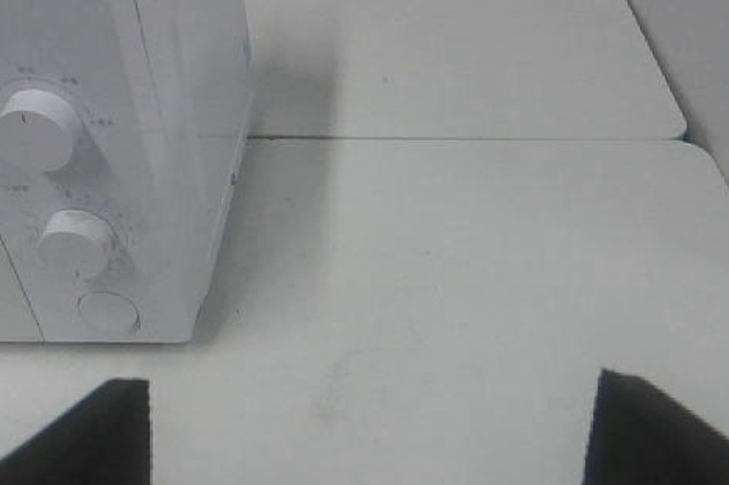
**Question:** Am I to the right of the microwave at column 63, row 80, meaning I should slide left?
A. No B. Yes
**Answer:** B.

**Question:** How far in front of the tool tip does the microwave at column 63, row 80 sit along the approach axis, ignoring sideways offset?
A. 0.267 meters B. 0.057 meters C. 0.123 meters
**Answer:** A.

